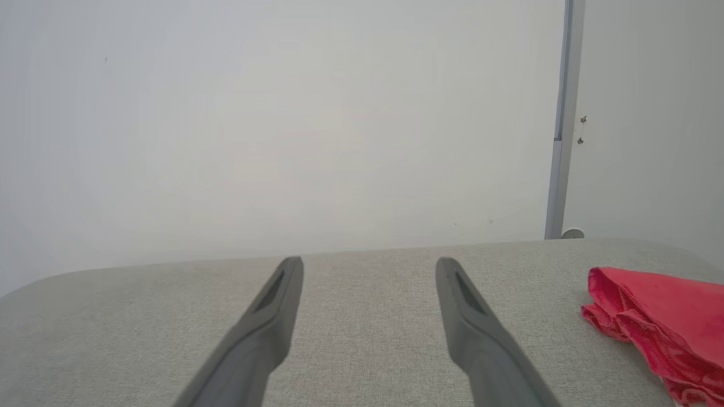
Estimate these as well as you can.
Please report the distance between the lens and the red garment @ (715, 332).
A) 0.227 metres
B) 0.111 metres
A) 0.227 metres
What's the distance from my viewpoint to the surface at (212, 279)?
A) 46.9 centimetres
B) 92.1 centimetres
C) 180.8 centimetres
A) 46.9 centimetres
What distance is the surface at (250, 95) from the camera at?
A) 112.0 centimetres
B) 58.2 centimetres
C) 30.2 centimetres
B) 58.2 centimetres
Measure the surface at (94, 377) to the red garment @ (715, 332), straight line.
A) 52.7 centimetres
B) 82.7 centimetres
A) 52.7 centimetres
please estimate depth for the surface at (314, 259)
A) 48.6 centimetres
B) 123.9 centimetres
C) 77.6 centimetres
A) 48.6 centimetres
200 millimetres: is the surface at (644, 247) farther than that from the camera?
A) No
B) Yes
B) Yes
